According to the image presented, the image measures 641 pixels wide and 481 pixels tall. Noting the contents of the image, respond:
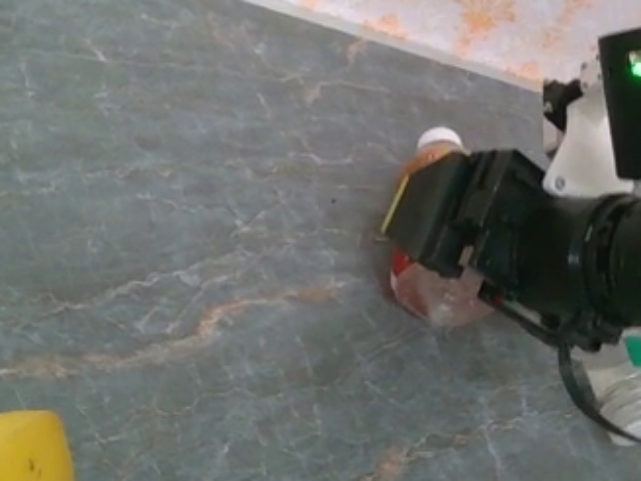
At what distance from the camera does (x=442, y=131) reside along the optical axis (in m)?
0.54

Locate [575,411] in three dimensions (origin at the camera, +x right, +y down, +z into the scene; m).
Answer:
(0.149, 0.100, 0.442)

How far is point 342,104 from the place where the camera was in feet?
1.75

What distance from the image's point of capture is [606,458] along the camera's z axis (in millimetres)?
430

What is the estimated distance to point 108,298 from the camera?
1.257 feet

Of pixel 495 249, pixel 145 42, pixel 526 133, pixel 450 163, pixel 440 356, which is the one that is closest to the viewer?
pixel 495 249

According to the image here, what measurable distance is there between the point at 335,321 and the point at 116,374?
11.5 cm

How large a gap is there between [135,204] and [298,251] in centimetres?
9.0

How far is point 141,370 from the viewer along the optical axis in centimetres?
36.8

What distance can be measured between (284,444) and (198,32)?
0.943 feet

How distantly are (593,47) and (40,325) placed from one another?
0.52 meters

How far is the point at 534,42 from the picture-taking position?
654 millimetres

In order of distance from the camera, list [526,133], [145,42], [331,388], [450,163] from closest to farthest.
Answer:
[450,163] < [331,388] < [145,42] < [526,133]

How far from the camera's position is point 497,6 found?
625 millimetres

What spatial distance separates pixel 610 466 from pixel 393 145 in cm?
24.6

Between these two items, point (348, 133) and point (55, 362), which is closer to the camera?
point (55, 362)

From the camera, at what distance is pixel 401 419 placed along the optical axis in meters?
0.40

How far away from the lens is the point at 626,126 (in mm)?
279

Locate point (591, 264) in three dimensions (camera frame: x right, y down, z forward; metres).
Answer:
(0.113, 0.011, 0.311)

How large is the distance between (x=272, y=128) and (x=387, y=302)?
0.449 ft

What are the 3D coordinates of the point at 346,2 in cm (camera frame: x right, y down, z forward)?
(2.1, -19.4, 61.6)

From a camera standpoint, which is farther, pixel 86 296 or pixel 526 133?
pixel 526 133

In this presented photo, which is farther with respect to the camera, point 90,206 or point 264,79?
point 264,79
